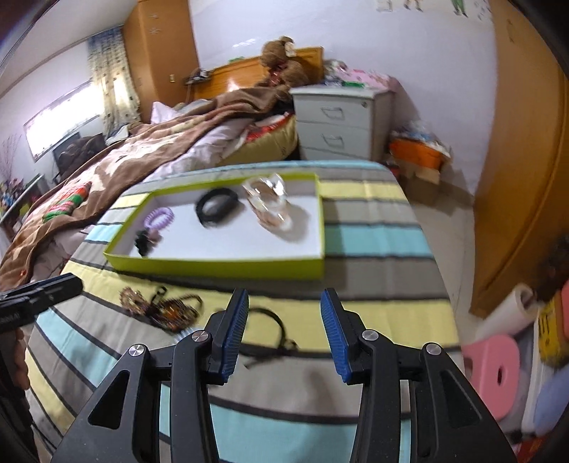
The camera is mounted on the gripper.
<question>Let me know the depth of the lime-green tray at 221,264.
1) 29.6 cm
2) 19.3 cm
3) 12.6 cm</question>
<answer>2) 19.3 cm</answer>
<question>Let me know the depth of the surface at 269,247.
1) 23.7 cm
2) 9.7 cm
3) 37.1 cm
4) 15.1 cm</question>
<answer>1) 23.7 cm</answer>
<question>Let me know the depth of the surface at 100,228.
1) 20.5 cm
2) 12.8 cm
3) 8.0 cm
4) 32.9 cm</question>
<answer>4) 32.9 cm</answer>
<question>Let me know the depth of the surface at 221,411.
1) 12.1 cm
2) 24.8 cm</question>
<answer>1) 12.1 cm</answer>
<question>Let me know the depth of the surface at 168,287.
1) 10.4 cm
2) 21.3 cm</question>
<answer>2) 21.3 cm</answer>
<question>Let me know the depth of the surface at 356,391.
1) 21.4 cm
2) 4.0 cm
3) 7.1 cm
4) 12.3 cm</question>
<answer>4) 12.3 cm</answer>
